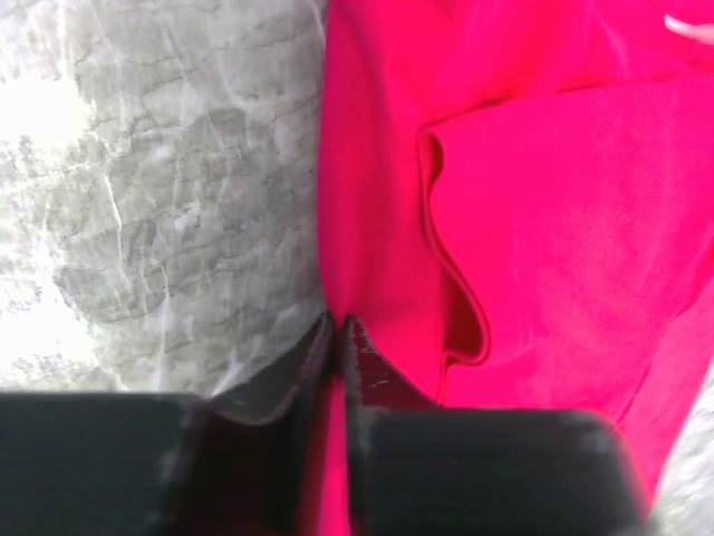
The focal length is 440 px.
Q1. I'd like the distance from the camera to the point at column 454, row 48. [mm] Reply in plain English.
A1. In camera coordinates, the point at column 454, row 48 has a depth of 127 mm.

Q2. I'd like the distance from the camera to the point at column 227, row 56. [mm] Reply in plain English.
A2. In camera coordinates, the point at column 227, row 56 has a depth of 111 mm.

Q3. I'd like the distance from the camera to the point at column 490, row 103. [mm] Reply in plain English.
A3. In camera coordinates, the point at column 490, row 103 has a depth of 140 mm.

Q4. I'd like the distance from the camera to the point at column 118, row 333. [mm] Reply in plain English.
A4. In camera coordinates, the point at column 118, row 333 has a depth of 124 mm.

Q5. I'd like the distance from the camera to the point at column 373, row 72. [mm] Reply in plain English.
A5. In camera coordinates, the point at column 373, row 72 has a depth of 120 mm.

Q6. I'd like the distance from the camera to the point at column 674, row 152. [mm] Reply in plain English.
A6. In camera coordinates, the point at column 674, row 152 has a depth of 180 mm.

